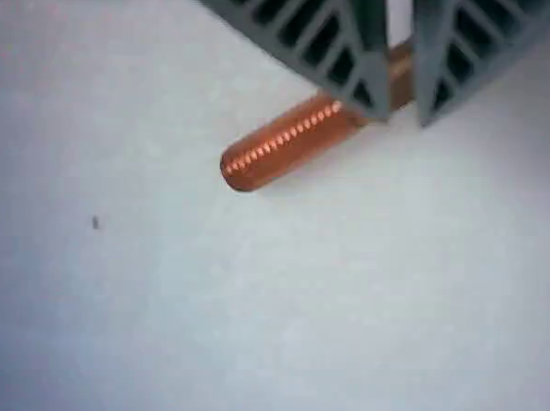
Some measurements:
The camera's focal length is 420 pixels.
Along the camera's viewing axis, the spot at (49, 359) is 14.3 centimeters out.
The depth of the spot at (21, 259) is 15.0 centimeters.
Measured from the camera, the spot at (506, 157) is 18.6 centimeters away.
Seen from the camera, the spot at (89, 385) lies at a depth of 14.2 centimeters.
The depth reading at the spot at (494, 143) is 18.6 centimeters.
